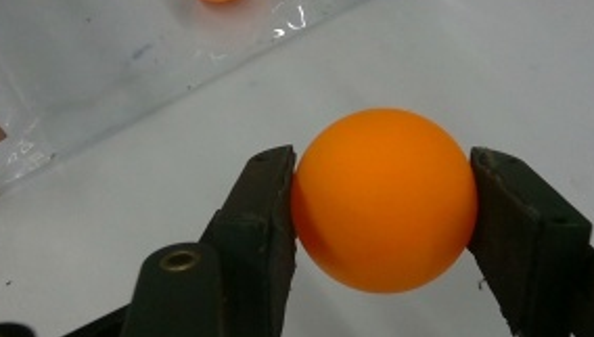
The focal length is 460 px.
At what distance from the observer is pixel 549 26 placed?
22.5 centimetres

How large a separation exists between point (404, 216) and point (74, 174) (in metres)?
0.167

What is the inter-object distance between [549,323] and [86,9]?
0.252 m

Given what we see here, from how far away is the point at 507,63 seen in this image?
0.216 meters

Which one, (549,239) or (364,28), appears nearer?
(549,239)

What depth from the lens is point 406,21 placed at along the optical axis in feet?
0.757

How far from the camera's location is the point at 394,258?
0.256ft

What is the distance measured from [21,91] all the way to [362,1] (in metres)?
0.171

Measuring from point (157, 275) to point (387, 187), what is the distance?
0.038m

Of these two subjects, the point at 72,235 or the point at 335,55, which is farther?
the point at 335,55

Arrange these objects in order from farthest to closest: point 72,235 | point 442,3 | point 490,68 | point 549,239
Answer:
point 442,3, point 490,68, point 72,235, point 549,239

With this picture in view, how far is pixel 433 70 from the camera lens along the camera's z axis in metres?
0.216

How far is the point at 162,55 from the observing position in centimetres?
22.8

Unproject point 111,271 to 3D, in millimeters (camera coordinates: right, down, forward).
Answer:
(-69, 39, 181)

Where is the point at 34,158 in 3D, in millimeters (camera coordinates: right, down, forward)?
(-111, -5, 205)

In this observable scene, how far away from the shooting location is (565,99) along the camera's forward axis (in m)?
0.204

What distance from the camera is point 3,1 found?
0.816ft

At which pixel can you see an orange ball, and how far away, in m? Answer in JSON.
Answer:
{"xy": [385, 201], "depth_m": 0.076}
